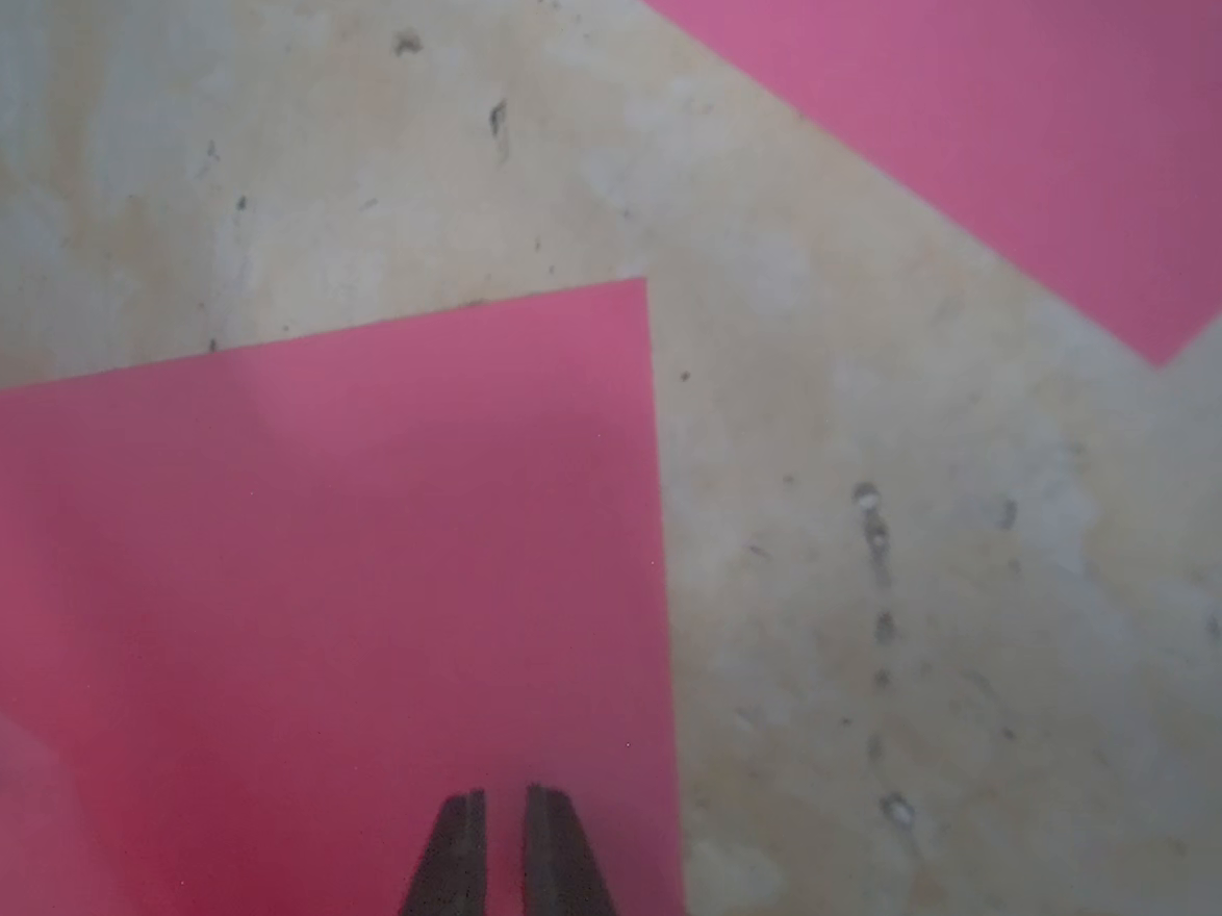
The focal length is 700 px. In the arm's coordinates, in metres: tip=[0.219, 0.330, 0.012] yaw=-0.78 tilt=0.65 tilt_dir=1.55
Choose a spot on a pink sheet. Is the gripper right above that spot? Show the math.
Pink sheet: pixel (264, 591)
Where the gripper would land: (524, 798)
Gap right in the image ≈ -0.047 m
Gap up in the image ≈ 0.022 m
Image right, in the arm's axes = (cos(yaw), sin(yaw)) = (cos(-0.78), sin(-0.78)) = (0.711, -0.703)
Image up, in the arm's axes = (-sin(yaw), cos(yaw)) = (0.703, 0.711)
Move = gap right * image right + gap up * image up = -0.047 * (0.711, -0.703) + 0.022 * (0.703, 0.711) = (-0.018, 0.049) m
New position = tip + move = (0.219, 0.330) + (-0.018, 0.049) = (0.201, 0.379) m
Distance to move = sqrt((-0.018)^2 + 0.049^2) = 0.052 m
Lined up (within 0.02 m)? 0.052 >= 0.02, so no
